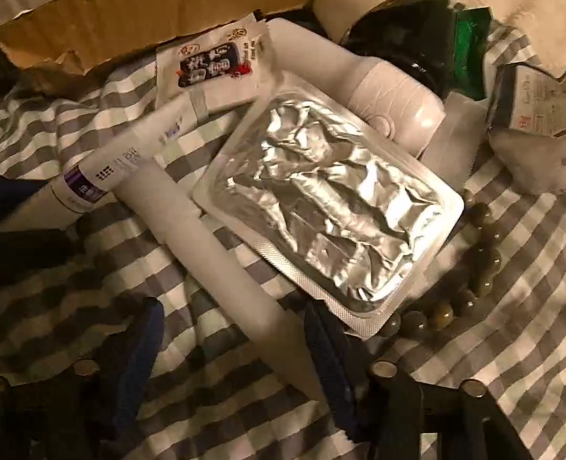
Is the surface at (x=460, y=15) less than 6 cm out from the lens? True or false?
False.
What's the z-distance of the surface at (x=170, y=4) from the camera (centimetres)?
11
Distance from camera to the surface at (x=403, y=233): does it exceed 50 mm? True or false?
True.
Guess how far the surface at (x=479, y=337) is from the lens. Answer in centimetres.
11
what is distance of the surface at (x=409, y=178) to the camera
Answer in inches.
5
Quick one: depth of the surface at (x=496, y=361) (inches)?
4
